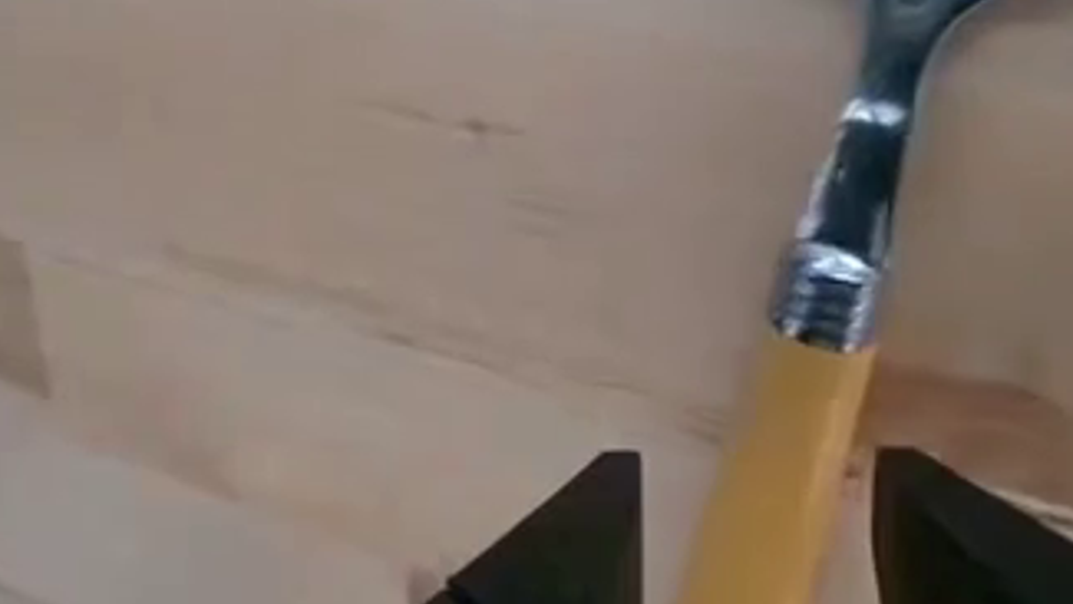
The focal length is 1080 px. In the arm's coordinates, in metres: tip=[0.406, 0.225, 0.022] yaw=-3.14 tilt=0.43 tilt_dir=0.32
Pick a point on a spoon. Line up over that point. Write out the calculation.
Spoon: at (866, 278)
Going straight down, the gripper lands at: (827, 402)
Error right in the image: about 0.003 m
Error up in the image: about 0.016 m
Image right, in the arm's axes = (cos(yaw), sin(yaw)) = (cos(-3.14), sin(-3.14)) = (-1.000, -0.002)
Image up, in the arm's axes = (-sin(yaw), cos(yaw)) = (0.002, -1.000)
Move = error right * image right + error up * image up = 0.003 * (-1.000, -0.002) + 0.016 * (0.002, -1.000) = (-0.003, -0.016) m
Target = tip + move = (0.406, 0.225) + (-0.003, -0.016) = (0.403, 0.209) m
Distance to move = sqrt((-0.003)^2 + (-0.016)^2) = 0.016 m
Lined up before the move (within 0.02 m)? 0.016 < 0.02, so yes
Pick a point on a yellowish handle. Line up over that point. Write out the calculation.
Yellowish handle: at (747, 575)
Going straight down, the gripper lands at: (827, 402)
Error right in the image: about -0.007 m
Error up in the image: about -0.026 m
Image right, in the arm's axes = (cos(yaw), sin(yaw)) = (cos(-3.14), sin(-3.14)) = (-1.000, -0.002)
Image up, in the arm's axes = (-sin(yaw), cos(yaw)) = (0.002, -1.000)
Move = error right * image right + error up * image up = -0.007 * (-1.000, -0.002) + (-0.026) * (0.002, -1.000) = (0.007, 0.026) m
Target = tip + move = (0.406, 0.225) + (0.007, 0.026) = (0.413, 0.251) m
Distance to move = sqrt(0.007^2 + 0.026^2) = 0.027 m
Lined up before the move (within 0.02 m)? 0.027 >= 0.02, so no
